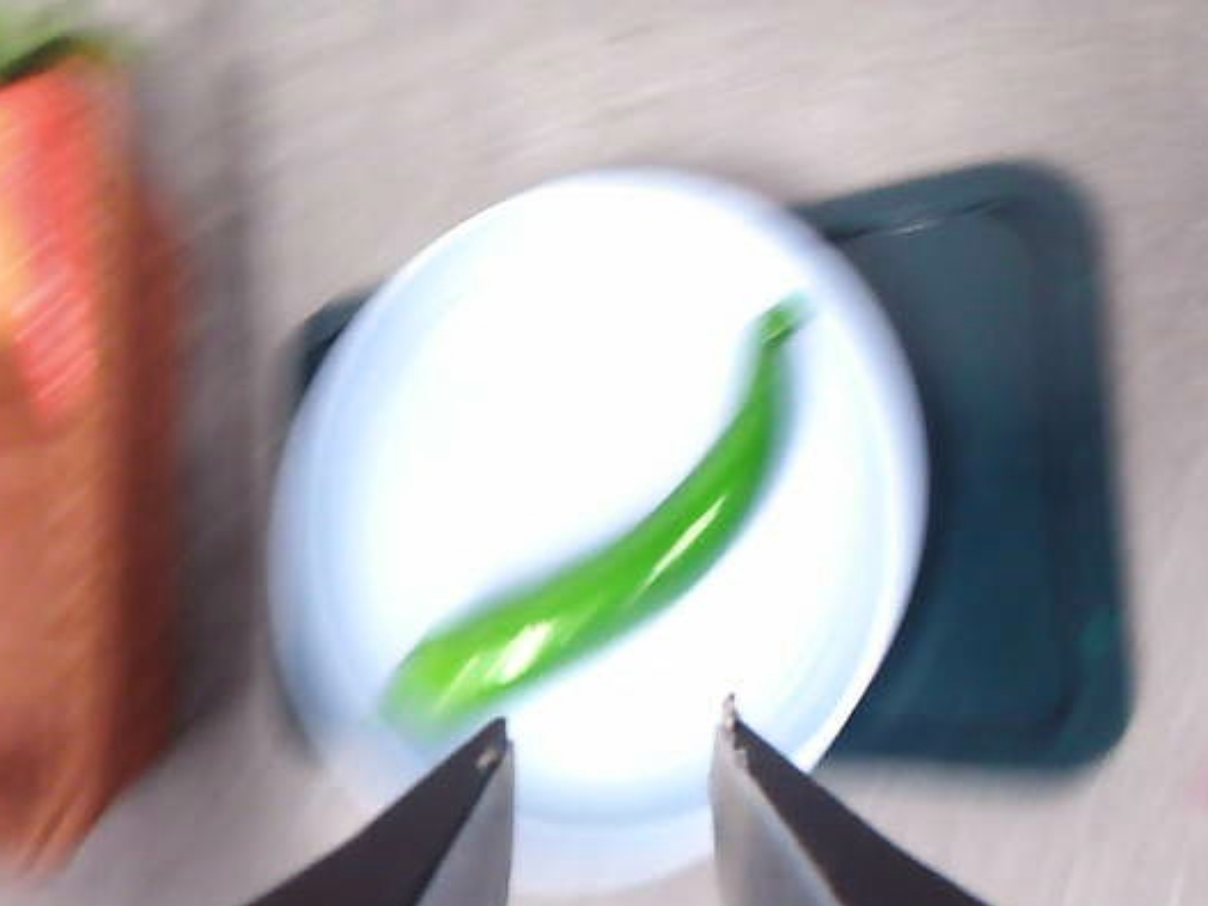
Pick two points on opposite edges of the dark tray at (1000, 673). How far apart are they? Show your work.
True span ~ 15.3 cm
Edge pixels: (947, 175), (984, 761)
Apparent span = sqrt((984 - 947)**2 + (761 - 175)**2) = 587 px
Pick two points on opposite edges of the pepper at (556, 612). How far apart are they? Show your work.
True span ~ 14.9 cm
Edge pixels: (425, 738), (787, 393)
Apparent span = sqrt((787 - 425)**2 + (738 - 393)**2) = 500 px
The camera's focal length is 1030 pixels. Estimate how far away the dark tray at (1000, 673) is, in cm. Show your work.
Distance = focal length * true span / apparent span = 1030 * 15.3 / 587 = 26.8 cm
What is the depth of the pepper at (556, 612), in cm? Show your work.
Distance = focal length * true span / apparent span = 1030 * 14.9 / 500 = 30.7 cm
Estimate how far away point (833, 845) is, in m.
0.10
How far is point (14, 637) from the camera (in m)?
0.40
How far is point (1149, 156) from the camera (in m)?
0.26
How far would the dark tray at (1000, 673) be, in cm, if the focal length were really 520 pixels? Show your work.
Distance = focal length * true span / apparent span = 520 * 15.3 / 587 = 13.6 cm
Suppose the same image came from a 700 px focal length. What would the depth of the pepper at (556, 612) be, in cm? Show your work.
Distance = focal length * true span / apparent span = 700 * 14.9 / 500 = 20.9 cm
